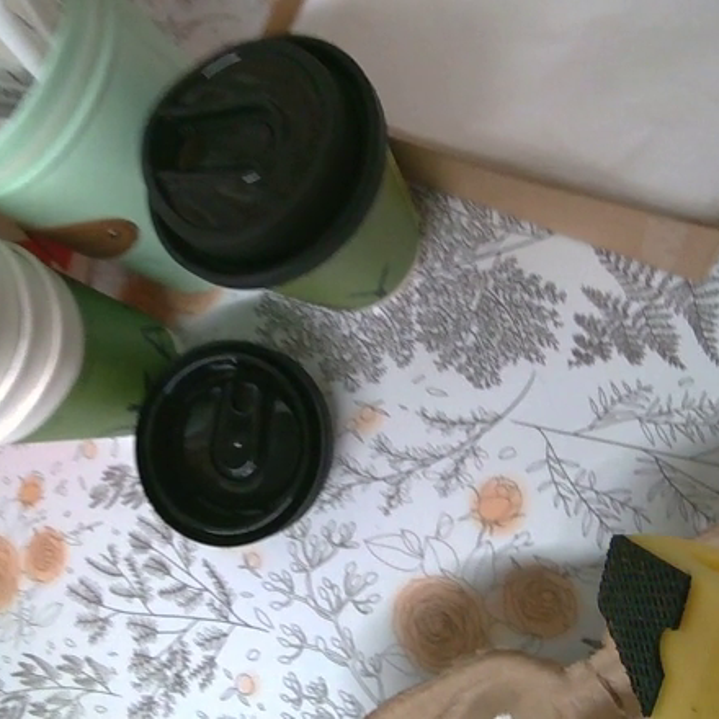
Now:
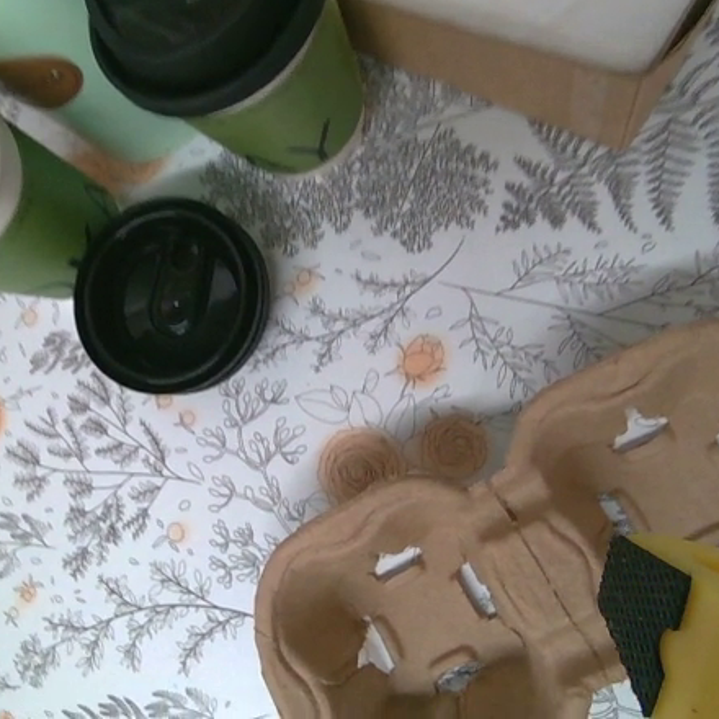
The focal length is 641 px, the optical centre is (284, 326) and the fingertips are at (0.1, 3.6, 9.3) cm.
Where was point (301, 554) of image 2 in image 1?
out of view
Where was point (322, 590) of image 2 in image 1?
out of view
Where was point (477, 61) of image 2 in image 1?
[539, 200]
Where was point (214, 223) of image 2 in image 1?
[272, 365]
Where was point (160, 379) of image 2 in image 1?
[224, 530]
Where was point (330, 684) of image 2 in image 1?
out of view
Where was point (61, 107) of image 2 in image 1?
[117, 255]
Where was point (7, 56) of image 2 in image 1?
[69, 222]
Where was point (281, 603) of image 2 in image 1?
out of view
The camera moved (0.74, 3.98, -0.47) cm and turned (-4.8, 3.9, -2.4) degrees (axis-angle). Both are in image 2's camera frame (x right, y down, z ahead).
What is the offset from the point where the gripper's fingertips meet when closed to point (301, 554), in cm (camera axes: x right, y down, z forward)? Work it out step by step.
Match in image 1: out of view, so can't triangulate
Depth by eye ≈ 24.2 cm
Right of the camera = (x − centre x) × depth / focal length = (301 − 284) × 24.2 / 641 = 0.6 cm
Down from the camera = (y − centre y) × depth / focal length = (554 − 326) × 24.2 / 641 = 8.6 cm
Offset = (right, down, depth) − fingertips = (0.6, 8.6, 24.2) − (0.1, 3.6, 9.3) = (0.5, 5.0, 14.9) cm
Would the fingertips close on that exact spot? no
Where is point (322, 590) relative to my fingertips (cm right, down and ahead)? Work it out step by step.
Match in image 1: out of view, so can't triangulate
Depth by eye ≈ 25.9 cm
Right of the camera = (x − centre x) × depth / focal length = (322 − 284) × 25.9 / 641 = 1.5 cm
Down from the camera = (y − centre y) × depth / focal length = (590 − 326) × 25.9 / 641 = 10.7 cm
Offset = (right, down, depth) − fingertips = (1.5, 10.7, 25.9) − (0.1, 3.6, 9.3) = (1.4, 7.1, 16.6) cm
Would the fingertips close on that exact spot? no
